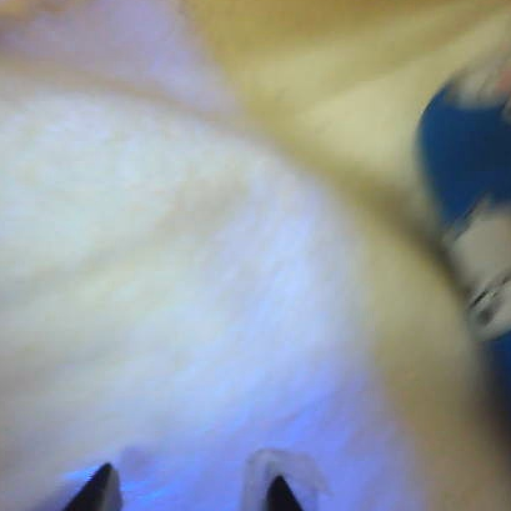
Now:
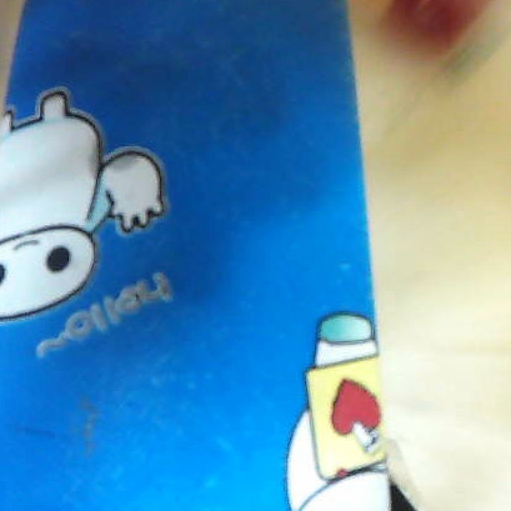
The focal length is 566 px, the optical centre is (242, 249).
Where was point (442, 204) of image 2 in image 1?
out of view
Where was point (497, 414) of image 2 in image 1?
out of view
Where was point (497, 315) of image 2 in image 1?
out of view
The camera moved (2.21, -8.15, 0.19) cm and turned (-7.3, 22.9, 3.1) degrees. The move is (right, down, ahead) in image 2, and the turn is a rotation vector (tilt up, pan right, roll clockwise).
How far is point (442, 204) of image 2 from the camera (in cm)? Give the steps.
In image 1: out of view, so can't triangulate
Estimated depth: about 21.5 cm
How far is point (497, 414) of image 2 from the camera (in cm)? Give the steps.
In image 1: out of view, so can't triangulate
Estimated depth: about 19.8 cm
